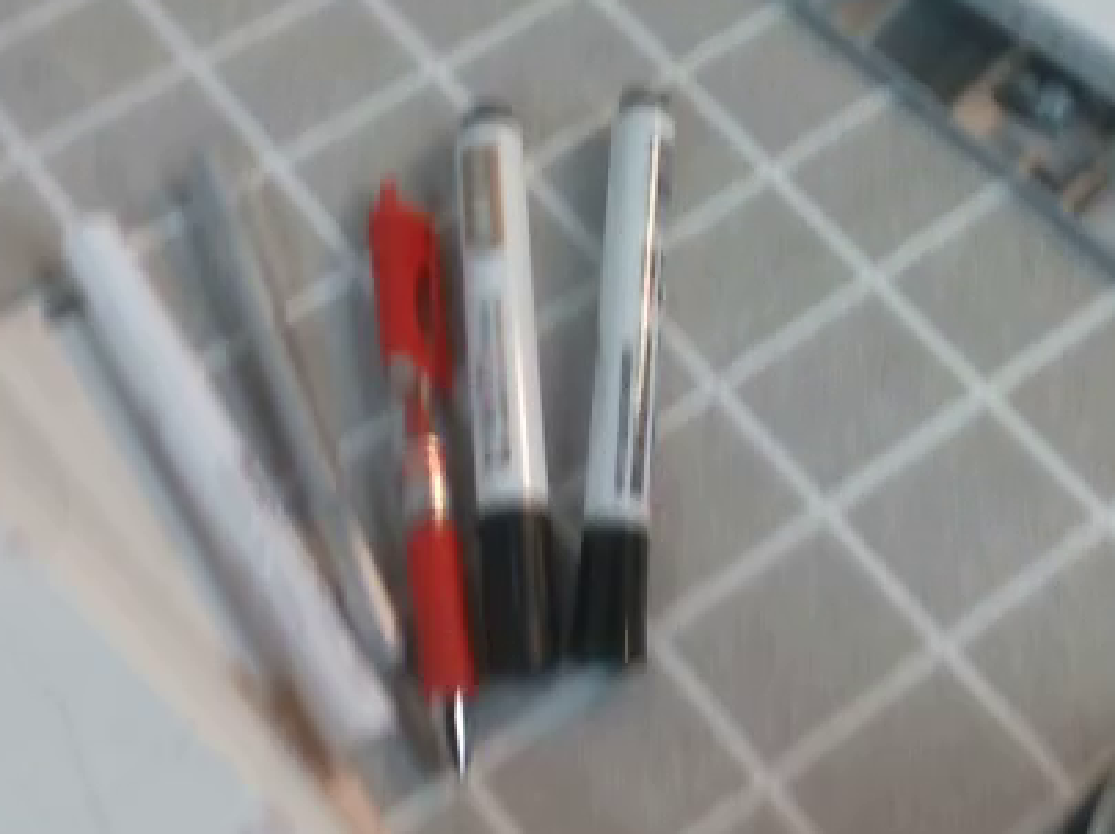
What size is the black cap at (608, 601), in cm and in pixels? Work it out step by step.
Real span ~ 2.8 cm
Opposite edges: (607, 661), (611, 526)
Span in the image = sqrt((611 - 607)**2 + (661 - 526)**2) = 135 px
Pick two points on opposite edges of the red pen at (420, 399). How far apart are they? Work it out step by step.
Real span ~ 13.5 cm
Opposite edges: (399, 195), (460, 775)
Span in the image = sqrt((460 - 399)**2 + (775 - 195)**2) = 583 px
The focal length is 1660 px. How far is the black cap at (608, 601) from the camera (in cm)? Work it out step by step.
Depth = focal length * real span / span in the image = 1660 * 2.8 / 135 = 34.4 cm
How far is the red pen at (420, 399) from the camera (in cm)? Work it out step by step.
Depth = focal length * real span / span in the image = 1660 * 13.5 / 583 = 38.4 cm
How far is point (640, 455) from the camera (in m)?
0.374
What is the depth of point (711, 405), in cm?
38.0
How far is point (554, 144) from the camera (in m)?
0.415
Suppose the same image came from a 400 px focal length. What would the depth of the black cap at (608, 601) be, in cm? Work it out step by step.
Depth = focal length * real span / span in the image = 400 * 2.8 / 135 = 8.3 cm
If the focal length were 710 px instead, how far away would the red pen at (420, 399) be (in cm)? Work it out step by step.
Depth = focal length * real span / span in the image = 710 * 13.5 / 583 = 16.4 cm
